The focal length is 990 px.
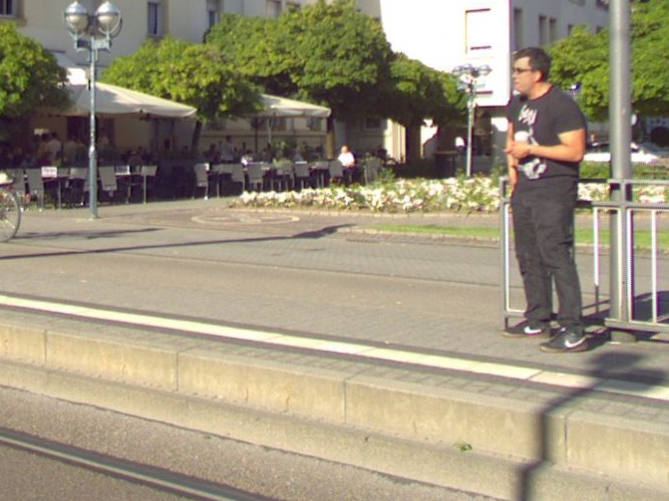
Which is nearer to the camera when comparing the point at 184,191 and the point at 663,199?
the point at 663,199

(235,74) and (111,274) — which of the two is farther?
(235,74)

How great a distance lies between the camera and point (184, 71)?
27171 millimetres

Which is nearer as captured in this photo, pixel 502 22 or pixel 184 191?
pixel 184 191

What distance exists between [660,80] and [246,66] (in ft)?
41.9

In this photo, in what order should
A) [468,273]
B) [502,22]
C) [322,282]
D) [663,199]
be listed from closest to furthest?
[663,199], [322,282], [468,273], [502,22]

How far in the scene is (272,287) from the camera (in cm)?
848

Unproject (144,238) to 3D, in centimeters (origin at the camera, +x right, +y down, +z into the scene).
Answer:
(-267, -12, 1405)

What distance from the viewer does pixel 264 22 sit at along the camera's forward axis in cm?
3696

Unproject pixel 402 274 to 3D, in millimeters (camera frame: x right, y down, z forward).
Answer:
(613, 212, 10042)

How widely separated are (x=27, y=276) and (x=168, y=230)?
7.65 metres

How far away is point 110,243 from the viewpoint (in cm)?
1313

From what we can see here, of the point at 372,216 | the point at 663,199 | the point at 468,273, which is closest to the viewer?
the point at 663,199

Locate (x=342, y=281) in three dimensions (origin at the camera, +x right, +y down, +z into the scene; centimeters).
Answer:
(5, 26, 918)

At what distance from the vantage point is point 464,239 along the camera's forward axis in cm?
1491

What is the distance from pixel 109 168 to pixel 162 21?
594 inches

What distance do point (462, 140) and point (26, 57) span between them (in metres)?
33.3

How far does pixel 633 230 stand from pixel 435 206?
13.3 m

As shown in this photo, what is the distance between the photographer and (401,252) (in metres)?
13.0

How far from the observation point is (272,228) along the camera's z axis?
16672 millimetres

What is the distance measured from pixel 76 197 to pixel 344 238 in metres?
7.75

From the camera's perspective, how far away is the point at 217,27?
4061 centimetres

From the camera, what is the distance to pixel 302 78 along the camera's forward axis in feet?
114
